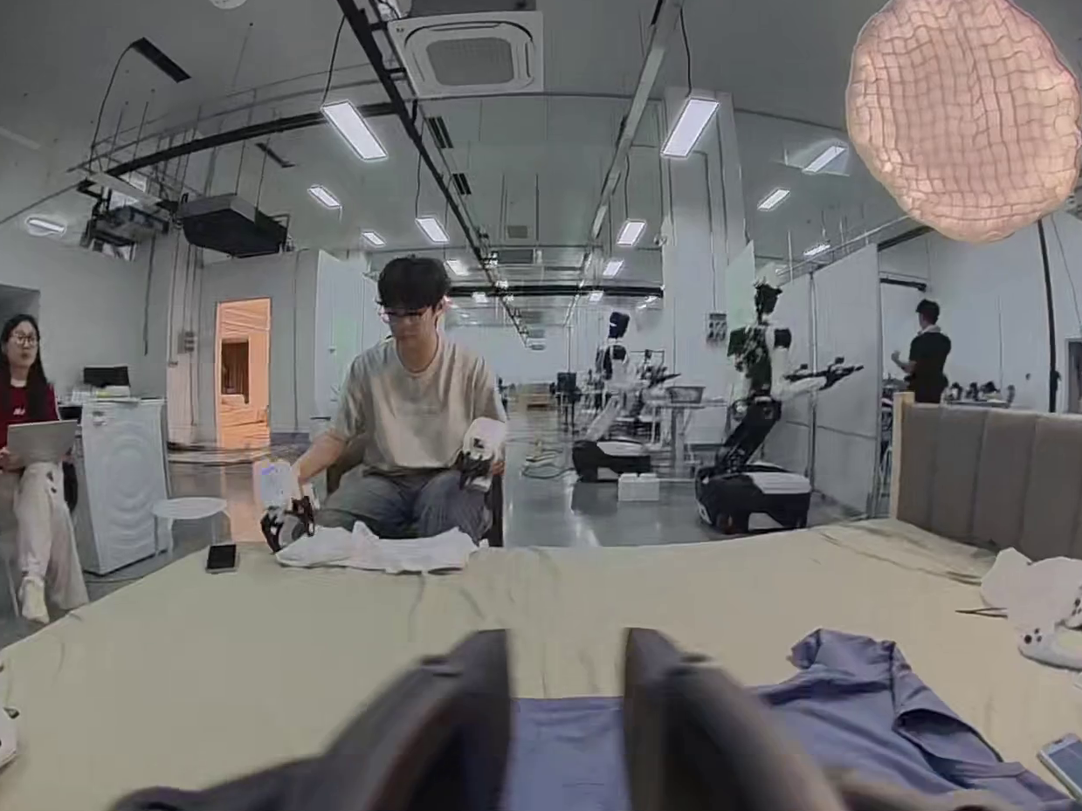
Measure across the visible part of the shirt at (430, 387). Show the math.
True size ≈ 46.0 cm
Endpoints: (366, 445), (470, 351)
Size in pixels = √((470 − 366)² + (445 − 351)²) = 140 px
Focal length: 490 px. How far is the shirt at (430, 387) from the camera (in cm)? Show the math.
Distance = focal length × true size / size in pixels = 490 × 46.0 / 140 = 161.0 cm
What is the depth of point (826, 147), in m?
6.359
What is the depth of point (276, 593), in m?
0.860
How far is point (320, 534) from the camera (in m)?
1.155
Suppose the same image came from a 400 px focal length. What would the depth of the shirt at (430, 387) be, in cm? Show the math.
Distance = focal length × true size / size in pixels = 400 × 46.0 / 140 = 131.4 cm
